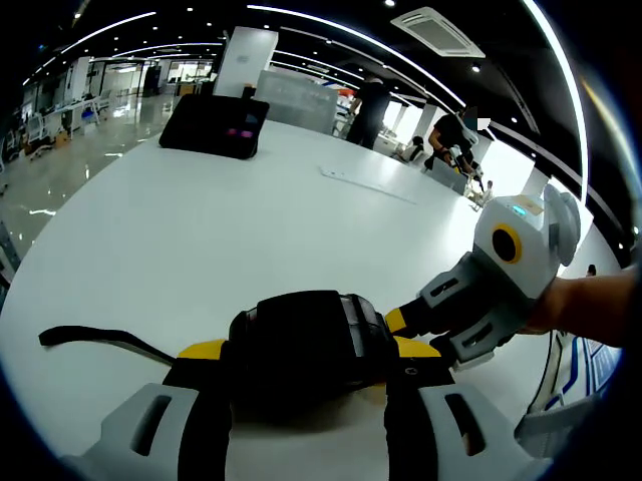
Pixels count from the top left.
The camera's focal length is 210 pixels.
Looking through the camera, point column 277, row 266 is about 218 mm away.
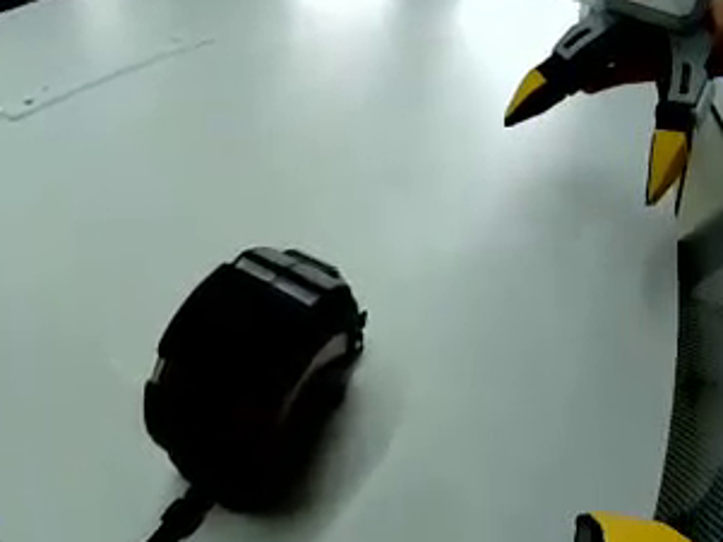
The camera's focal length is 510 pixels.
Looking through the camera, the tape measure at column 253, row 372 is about 143 mm away.
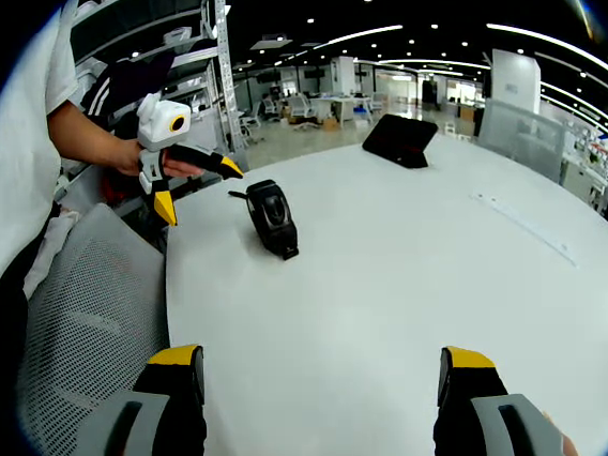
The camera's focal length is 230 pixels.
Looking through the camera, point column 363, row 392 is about 150 mm away.
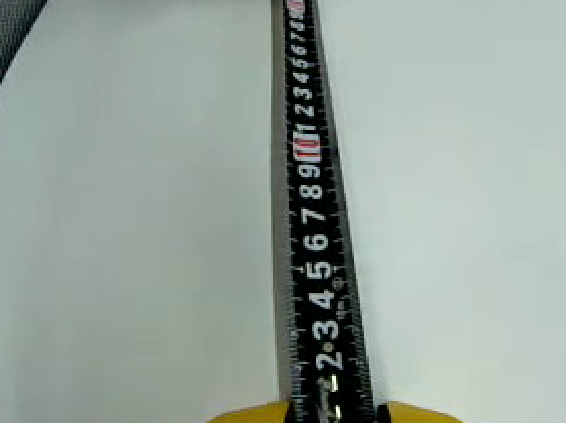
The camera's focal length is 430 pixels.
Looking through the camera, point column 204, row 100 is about 194 mm away.
